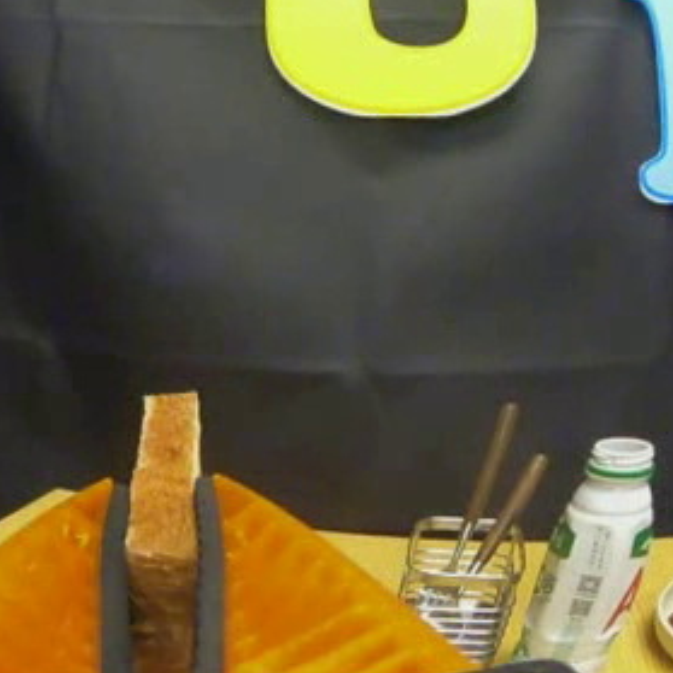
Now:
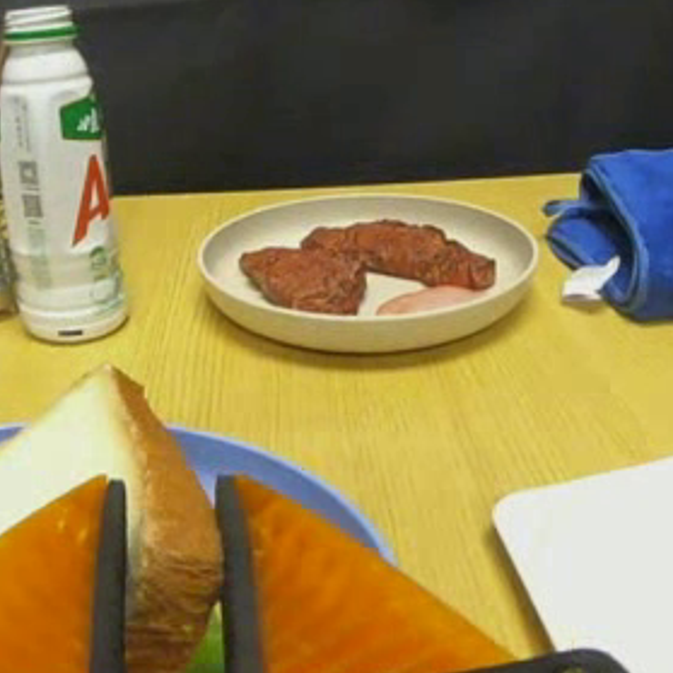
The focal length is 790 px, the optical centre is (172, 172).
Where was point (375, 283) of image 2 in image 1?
out of view
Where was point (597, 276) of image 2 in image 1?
out of view
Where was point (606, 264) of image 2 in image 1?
out of view
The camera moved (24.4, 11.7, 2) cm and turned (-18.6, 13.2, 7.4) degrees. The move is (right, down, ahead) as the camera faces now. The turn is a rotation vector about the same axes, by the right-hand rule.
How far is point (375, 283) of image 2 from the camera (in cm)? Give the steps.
Same point in image 1: out of view, so can't triangulate
Estimated depth ≈ 47.9 cm
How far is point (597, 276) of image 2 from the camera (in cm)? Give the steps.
Same point in image 1: out of view, so can't triangulate
Estimated depth ≈ 42.9 cm
